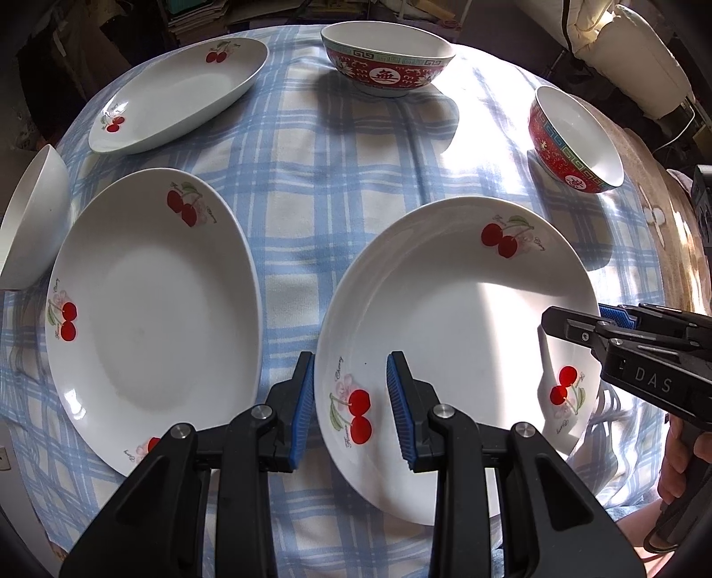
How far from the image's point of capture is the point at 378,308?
135 millimetres

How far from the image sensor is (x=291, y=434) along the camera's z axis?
0.073 meters

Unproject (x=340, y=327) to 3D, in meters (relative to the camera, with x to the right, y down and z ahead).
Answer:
(-0.005, 0.017, 0.121)

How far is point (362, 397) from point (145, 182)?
176mm

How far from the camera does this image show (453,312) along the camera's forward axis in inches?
5.69

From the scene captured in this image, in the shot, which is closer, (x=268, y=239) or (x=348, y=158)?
(x=268, y=239)

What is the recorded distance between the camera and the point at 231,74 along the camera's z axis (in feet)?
0.618

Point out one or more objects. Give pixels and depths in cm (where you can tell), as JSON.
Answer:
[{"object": "blue checked cloth", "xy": [338, 187], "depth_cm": 16.1}, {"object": "plain white bowl", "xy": [31, 222]}, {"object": "white cherry-print plate", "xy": [450, 311], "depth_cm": 14.5}]

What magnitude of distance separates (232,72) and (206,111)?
10.5 centimetres

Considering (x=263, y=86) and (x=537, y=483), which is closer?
(x=537, y=483)

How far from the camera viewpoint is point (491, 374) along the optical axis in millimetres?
140

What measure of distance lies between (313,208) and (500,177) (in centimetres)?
14.1

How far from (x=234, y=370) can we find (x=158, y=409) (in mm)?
67

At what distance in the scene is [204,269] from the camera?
139mm

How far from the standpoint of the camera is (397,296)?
0.453 ft

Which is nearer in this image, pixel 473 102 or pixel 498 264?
pixel 498 264

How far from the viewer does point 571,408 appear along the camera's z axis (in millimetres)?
127

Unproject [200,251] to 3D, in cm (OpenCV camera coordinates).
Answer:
(-8.7, -2.2, 14.0)
